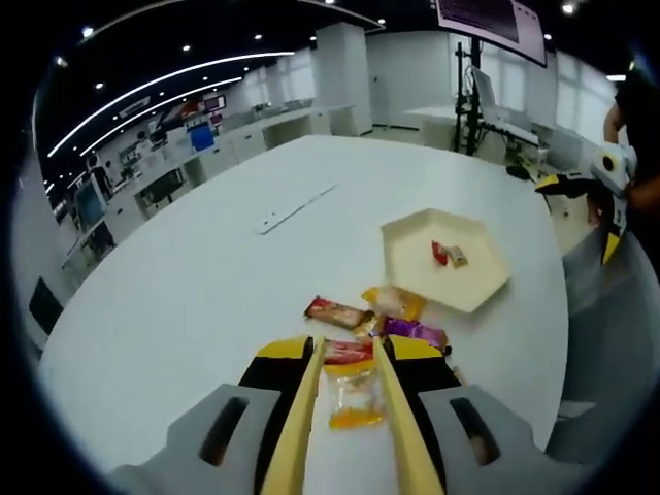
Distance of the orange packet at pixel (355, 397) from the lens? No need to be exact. 17 centimetres
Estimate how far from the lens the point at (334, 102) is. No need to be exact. 382 centimetres
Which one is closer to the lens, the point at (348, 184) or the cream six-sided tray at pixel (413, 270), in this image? the cream six-sided tray at pixel (413, 270)
